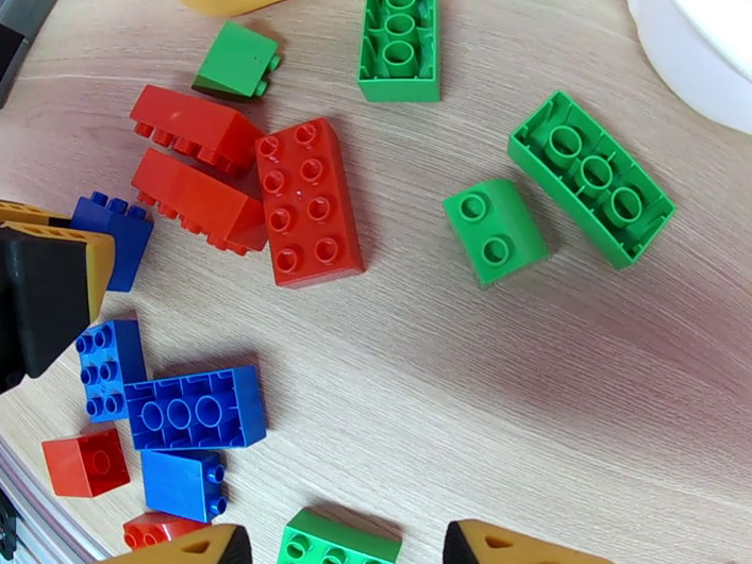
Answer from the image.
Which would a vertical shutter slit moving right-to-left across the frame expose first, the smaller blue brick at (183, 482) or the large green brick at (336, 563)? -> The large green brick
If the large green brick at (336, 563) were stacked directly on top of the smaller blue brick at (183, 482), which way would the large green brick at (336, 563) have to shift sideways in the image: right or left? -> Left
